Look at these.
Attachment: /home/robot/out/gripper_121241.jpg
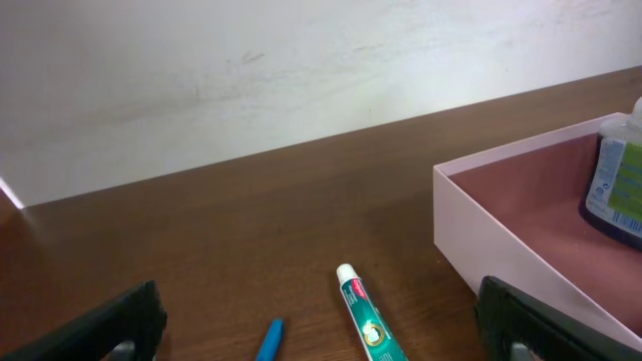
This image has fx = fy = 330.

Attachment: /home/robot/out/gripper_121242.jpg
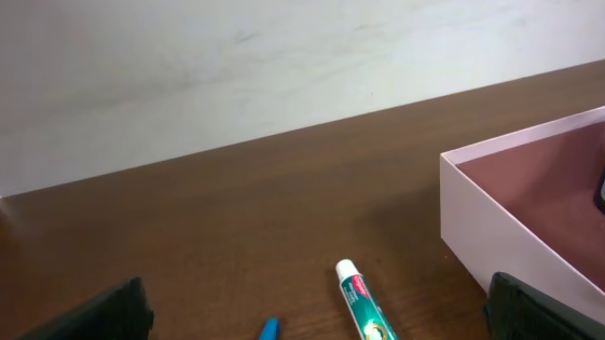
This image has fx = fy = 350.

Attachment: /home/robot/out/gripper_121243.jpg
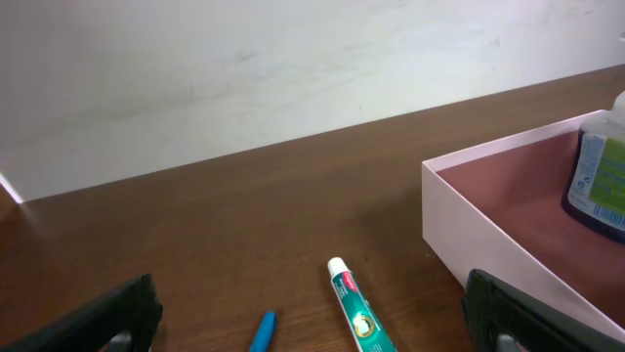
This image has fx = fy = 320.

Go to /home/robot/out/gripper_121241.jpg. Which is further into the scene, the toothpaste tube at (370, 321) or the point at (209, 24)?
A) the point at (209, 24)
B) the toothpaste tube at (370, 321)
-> A
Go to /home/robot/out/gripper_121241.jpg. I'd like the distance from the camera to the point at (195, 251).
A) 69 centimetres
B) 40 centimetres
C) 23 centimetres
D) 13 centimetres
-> B
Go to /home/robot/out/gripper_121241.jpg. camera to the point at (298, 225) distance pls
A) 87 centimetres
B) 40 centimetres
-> B
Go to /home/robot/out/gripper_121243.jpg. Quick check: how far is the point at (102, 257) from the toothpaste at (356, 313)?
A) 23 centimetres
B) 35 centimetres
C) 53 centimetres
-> B
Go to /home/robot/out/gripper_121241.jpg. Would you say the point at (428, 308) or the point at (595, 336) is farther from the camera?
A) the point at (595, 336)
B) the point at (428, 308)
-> B
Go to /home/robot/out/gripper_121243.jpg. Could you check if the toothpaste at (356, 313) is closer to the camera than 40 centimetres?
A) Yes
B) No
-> A
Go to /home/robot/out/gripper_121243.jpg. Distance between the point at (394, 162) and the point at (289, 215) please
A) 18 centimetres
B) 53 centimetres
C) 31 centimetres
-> A
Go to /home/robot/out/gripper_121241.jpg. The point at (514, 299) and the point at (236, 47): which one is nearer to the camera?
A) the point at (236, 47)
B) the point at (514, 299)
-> B
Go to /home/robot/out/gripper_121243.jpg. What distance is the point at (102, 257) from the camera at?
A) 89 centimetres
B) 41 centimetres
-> B
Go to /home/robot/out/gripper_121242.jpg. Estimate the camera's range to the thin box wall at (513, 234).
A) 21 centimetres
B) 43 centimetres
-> A
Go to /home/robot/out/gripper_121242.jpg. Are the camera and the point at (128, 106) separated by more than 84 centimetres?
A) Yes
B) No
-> B
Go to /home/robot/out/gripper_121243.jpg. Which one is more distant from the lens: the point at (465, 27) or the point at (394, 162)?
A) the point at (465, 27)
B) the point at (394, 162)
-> A
